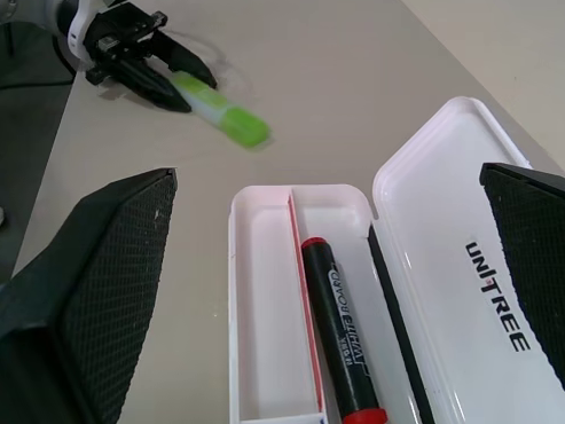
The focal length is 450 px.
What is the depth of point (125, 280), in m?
0.07
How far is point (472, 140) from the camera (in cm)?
23.6
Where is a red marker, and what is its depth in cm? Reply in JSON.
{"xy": [342, 334], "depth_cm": 22.0}
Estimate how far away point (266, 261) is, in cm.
27.3
